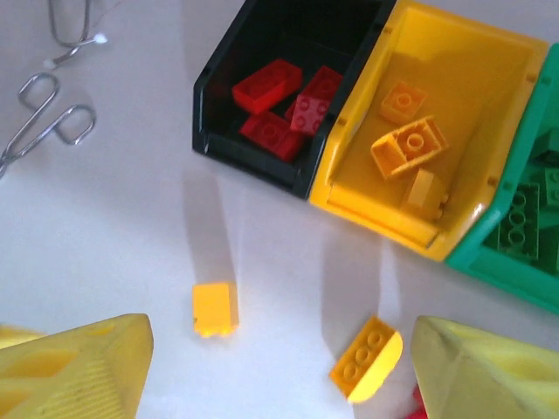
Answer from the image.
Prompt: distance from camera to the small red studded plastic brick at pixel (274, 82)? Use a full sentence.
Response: The picture puts the small red studded plastic brick at pixel (274, 82) at a depth of 32.6 cm.

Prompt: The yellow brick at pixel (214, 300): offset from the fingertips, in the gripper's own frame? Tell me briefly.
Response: Move 5.6 cm left, 12.5 cm down and 15.3 cm forward.

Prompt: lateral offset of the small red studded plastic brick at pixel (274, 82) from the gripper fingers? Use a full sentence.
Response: Compared with the fingertips, the small red studded plastic brick at pixel (274, 82) sits off to the side by 0.7 cm left.

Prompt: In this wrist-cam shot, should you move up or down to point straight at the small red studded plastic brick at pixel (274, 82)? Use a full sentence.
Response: Judging by the wrist camera, the tool tip reaches alignment with the small red studded plastic brick at pixel (274, 82) by moving up.

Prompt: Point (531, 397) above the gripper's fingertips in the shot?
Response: No.

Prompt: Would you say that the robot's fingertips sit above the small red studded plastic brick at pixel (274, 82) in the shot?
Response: No.

